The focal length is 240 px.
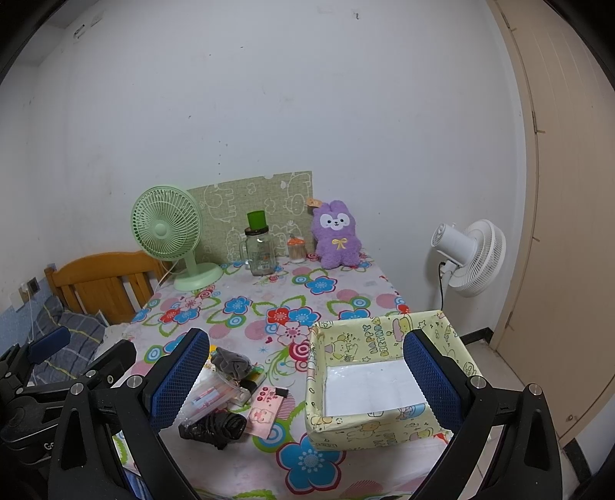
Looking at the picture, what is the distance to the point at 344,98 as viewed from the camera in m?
0.62

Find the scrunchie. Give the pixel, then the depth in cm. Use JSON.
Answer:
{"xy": [231, 364], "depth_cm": 29.2}

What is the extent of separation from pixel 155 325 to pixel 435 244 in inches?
34.25

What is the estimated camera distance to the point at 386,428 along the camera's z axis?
0.605ft

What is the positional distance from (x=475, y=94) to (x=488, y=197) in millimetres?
462

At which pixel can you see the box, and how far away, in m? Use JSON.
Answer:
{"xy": [346, 431], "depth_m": 0.182}

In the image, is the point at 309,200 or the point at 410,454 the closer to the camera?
the point at 410,454

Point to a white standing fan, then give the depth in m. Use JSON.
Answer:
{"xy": [473, 258], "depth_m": 0.647}

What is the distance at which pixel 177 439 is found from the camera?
0.758 ft

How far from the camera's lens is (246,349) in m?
0.42

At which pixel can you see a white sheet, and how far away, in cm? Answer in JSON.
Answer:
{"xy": [369, 389], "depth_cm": 29.8}

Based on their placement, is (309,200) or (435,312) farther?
(309,200)

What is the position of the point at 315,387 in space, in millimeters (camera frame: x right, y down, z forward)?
(11, 132, 227)

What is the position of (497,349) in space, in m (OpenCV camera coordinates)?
(1.154, 0.512, 1.000)

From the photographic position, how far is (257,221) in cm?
64.5

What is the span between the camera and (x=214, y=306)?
562mm

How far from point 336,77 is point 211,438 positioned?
3.061 feet

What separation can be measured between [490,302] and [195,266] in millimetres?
1426

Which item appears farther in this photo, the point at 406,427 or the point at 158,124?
the point at 158,124

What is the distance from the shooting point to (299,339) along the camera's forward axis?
432 millimetres

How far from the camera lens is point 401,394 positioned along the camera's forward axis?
0.28 meters
